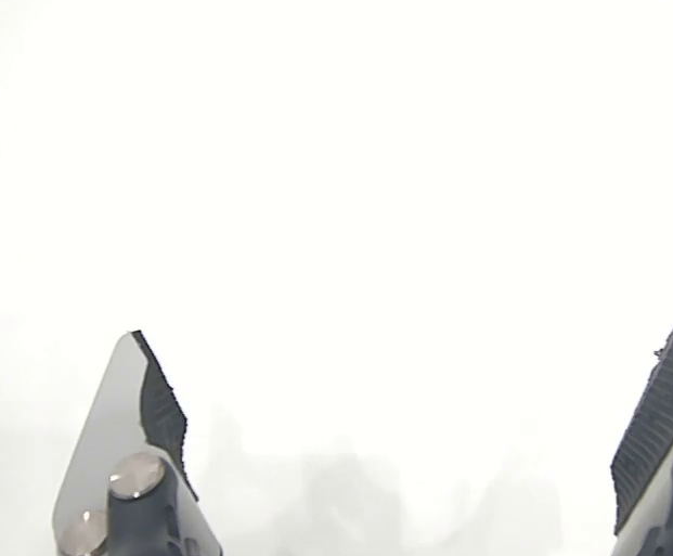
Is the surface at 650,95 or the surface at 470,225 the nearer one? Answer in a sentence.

Comparing the surface at 650,95 with the surface at 470,225, the nearer to the camera is the surface at 470,225.

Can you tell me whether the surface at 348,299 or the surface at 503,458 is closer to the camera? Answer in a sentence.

Depth-wise, of the surface at 348,299 and the surface at 503,458, the nearer is the surface at 503,458.

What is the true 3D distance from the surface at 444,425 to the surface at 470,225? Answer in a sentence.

The surface at 444,425 and the surface at 470,225 are 9.8 centimetres apart.

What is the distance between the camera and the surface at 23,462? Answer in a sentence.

In this image, the depth of the surface at 23,462 is roughly 19.4 centimetres.

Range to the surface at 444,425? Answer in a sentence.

The surface at 444,425 has a depth from the camera of 19.7 centimetres.

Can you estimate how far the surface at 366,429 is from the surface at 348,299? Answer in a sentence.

The direct distance between the surface at 348,299 and the surface at 366,429 works out to 5.5 centimetres.

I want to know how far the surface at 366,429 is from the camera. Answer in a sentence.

Measured from the camera, the surface at 366,429 is 19.7 centimetres away.

